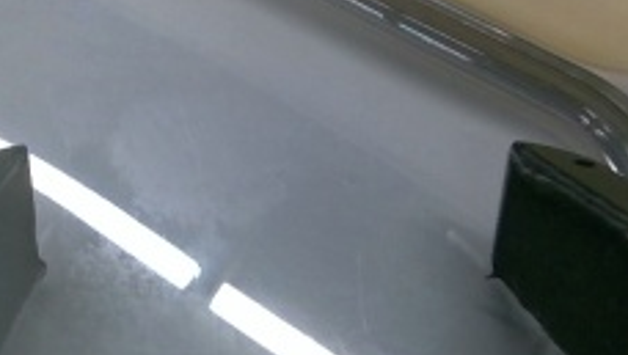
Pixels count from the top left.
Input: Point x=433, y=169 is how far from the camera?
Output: 4.8 in
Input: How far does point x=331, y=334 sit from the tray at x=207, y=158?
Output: 1.6 in
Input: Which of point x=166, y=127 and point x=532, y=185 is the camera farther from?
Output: point x=166, y=127
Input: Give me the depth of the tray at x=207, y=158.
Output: 4.5 in
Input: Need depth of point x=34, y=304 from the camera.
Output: 3.8 in
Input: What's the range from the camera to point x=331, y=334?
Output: 4.1 in
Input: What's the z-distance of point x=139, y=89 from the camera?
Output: 4.7 in
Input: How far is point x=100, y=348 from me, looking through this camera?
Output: 3.8 in
